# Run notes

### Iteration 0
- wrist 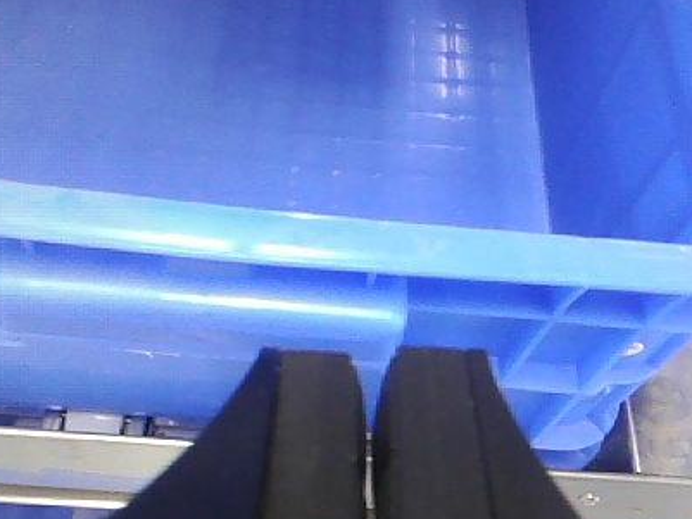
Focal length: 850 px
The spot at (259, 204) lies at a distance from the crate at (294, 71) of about 8.9 cm.
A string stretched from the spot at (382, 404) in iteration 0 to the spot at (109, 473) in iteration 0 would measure 25.2 cm.

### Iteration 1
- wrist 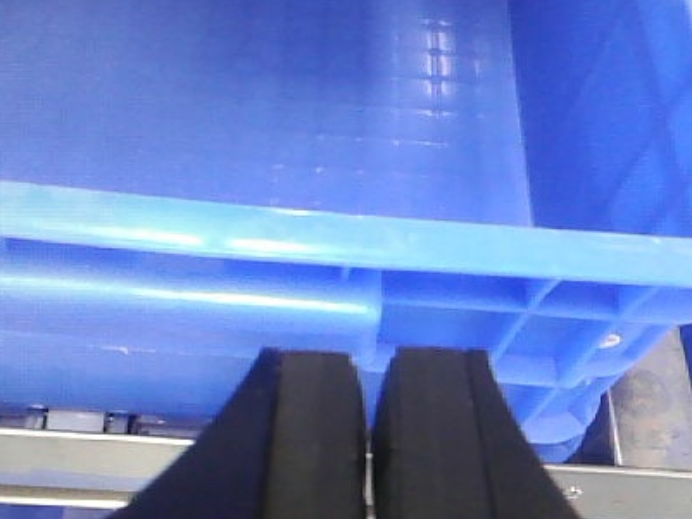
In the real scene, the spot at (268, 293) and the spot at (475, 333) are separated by 6.9 cm, point to point.
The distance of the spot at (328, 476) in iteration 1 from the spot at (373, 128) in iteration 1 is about 35.0 cm.
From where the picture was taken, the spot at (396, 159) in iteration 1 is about 41.9 cm away.
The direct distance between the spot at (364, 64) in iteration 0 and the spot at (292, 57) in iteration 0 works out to 3.9 cm.
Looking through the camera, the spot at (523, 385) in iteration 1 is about 29.1 cm away.
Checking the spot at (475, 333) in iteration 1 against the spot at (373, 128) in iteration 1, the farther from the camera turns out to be the spot at (373, 128) in iteration 1.
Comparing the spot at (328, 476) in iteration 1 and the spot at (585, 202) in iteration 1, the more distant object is the spot at (585, 202) in iteration 1.
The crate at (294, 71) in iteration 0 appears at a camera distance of 44.4 cm.
